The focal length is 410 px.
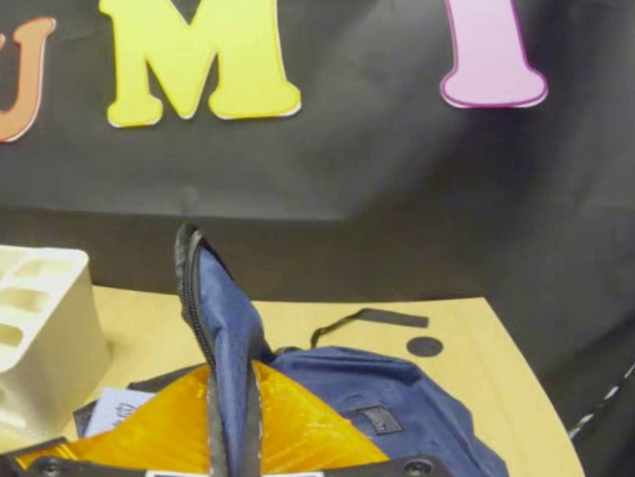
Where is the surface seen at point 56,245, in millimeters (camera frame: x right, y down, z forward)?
(-545, 21, 742)

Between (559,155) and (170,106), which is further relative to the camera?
(170,106)

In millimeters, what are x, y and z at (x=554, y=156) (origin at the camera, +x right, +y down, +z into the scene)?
(379, -134, 555)

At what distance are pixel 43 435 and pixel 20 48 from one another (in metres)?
0.86

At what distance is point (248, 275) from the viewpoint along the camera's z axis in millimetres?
711

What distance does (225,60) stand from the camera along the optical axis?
1.942 ft

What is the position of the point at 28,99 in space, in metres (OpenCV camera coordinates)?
(-0.589, -0.334, 0.654)

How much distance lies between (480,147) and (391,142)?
14.0 cm

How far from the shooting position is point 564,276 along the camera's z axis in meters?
0.62

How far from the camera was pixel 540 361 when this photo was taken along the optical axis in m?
0.68

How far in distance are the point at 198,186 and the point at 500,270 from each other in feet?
1.78

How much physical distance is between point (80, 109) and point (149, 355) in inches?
20.96

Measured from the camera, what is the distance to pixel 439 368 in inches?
21.27

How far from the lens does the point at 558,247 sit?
611mm

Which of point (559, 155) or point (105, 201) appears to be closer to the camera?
point (559, 155)

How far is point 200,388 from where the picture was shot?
121mm

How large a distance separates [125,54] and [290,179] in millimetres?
398

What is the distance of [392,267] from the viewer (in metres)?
0.68

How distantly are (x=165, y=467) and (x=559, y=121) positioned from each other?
2.182ft

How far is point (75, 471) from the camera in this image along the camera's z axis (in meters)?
0.06
